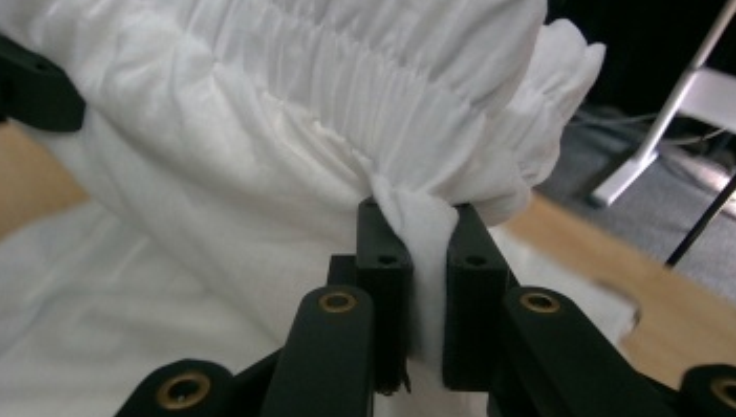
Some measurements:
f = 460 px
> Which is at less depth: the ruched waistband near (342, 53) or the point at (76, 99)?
The ruched waistband near (342, 53)
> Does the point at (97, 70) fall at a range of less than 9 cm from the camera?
No
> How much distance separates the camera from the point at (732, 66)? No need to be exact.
About 158 cm
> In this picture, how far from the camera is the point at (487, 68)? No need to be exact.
About 9 cm
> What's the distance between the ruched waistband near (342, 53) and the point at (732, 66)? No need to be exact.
About 201 cm
